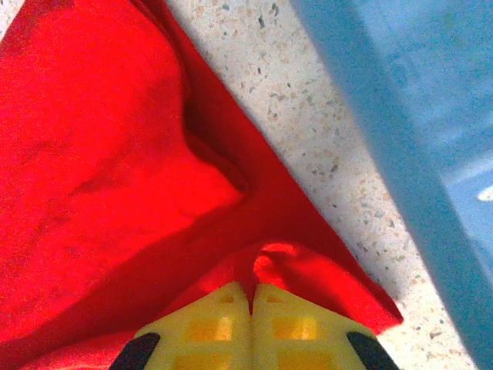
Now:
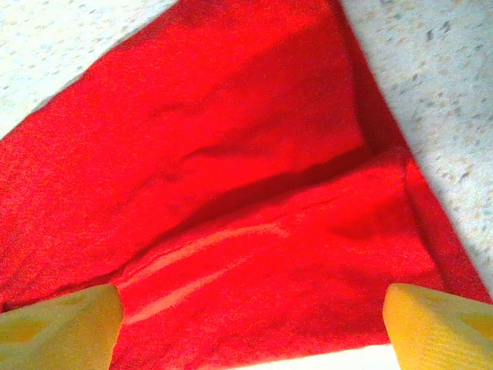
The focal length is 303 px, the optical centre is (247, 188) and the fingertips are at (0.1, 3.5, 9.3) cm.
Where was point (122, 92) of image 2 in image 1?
out of view
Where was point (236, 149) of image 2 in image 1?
[106, 182]
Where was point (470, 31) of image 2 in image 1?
[298, 11]
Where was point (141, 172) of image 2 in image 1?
[34, 218]
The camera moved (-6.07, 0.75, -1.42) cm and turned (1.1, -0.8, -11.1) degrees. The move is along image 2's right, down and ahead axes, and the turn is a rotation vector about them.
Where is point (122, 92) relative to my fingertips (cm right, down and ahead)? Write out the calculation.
In image 1: out of view, so can't triangulate
Estimated depth ≈ 19.7 cm
Right of the camera = (x - centre x) · depth / focal length = (122 - 247) · 19.7 / 303 = -8.1 cm
Down from the camera = (y - centre y) · depth / focal length = (92 - 188) · 19.7 / 303 = -6.2 cm
From the fingertips = (right, down, depth) - fingertips = (-8.1, -6.2, 19.7) - (0.1, 3.5, 9.3) = (-8.2, -9.7, 10.4) cm
Would closing now pinch that exact spot? no
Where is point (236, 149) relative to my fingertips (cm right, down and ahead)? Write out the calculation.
In image 1: (106, 182)
Lens distortion: small
Corrected for the turn = (106, 182) rotated by (-1.1, 0.8, 11.1) degrees = (114, 161)
Parallax in x = 114 - 236 = -122 px
Pixels from centre = 114 - 247 = -133 px
Depth = (focal length · move right - pixels from centre · move ahead) / parallax = (303 · (-6.07) - (-133) · (-1.42)) / (-122) = (-1839.21 - 188.86) / (-122) = -2028.07 / (-122) = 16.6 cm
Right of the camera = (x - centre x) · depth / focal length = (236 - 247) · 16.6 / 303 = -0.6 cm
Down from the camera = (y - centre y) · depth / focal length = (149 - 188) · 16.6 / 303 = -2.1 cm
From the fingertips = (right, down, depth) - fingertips = (-0.6, -2.1, 16.6) - (0.1, 3.5, 9.3) = (-0.7, -5.6, 7.3) cm
Would closing now pinch that exact spot? no
